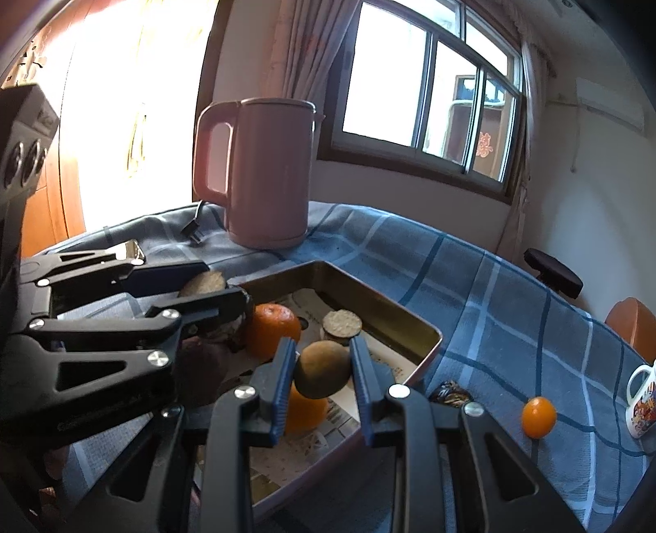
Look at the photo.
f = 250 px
the dark wrapper near x=451, y=392 range from camera = 0.16 meters
depth at the brown round fruit near x=322, y=375 = 0.10 meters
the gold metal tray near x=414, y=324 to the pink kettle near x=263, y=172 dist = 0.28 meters
the point at x=200, y=214 depth (from camera) = 0.40 meters
